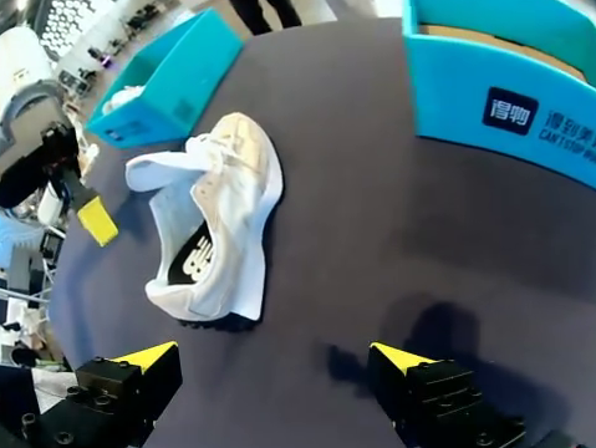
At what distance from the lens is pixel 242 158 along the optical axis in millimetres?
291

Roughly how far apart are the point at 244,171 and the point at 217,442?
34.7 centimetres

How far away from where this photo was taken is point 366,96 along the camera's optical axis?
335 mm

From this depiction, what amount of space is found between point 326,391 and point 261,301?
4.91 inches

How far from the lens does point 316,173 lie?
1.053 ft

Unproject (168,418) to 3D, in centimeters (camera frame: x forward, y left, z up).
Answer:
(27.6, 19.1, -29.0)

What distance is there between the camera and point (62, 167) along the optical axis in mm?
165

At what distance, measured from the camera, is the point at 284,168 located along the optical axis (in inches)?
13.50

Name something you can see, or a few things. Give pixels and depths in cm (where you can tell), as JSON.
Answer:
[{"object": "shoe", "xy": [220, 209], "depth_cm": 24.2}, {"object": "teal shoebox", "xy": [520, 113]}]

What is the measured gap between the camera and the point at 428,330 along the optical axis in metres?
0.212

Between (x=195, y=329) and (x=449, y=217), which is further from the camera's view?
(x=195, y=329)

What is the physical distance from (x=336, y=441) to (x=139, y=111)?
0.590 m

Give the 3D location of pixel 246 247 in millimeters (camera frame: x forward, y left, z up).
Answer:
(277, 55, -24)

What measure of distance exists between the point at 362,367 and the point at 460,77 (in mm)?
289

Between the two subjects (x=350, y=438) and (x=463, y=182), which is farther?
(x=463, y=182)

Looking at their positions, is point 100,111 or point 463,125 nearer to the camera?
point 463,125

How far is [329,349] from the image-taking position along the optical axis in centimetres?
24.2

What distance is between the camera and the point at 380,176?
0.942ft
